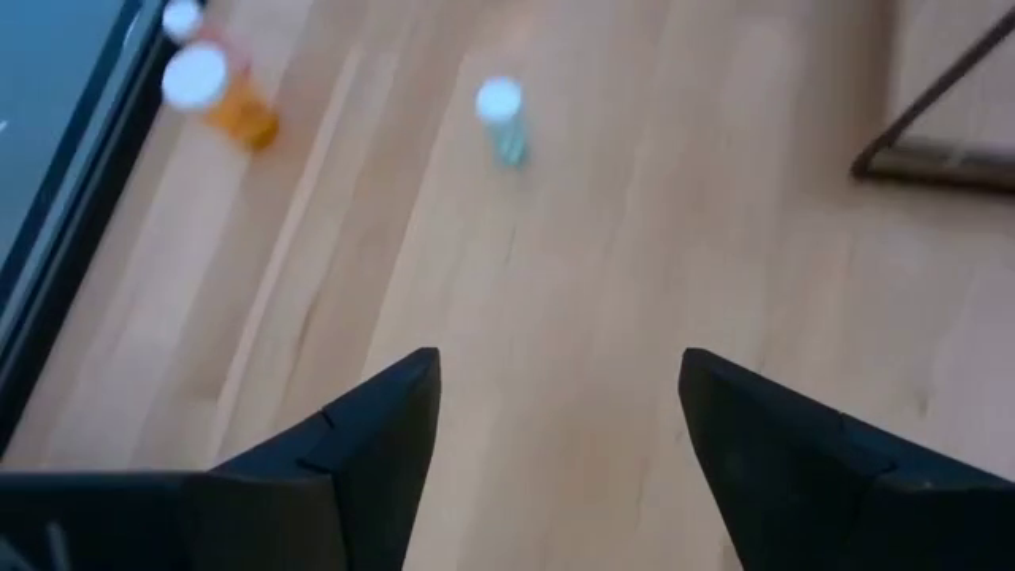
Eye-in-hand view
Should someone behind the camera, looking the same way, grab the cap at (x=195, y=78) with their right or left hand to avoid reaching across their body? left
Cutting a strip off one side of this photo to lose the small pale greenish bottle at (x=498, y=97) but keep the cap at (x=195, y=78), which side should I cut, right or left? right
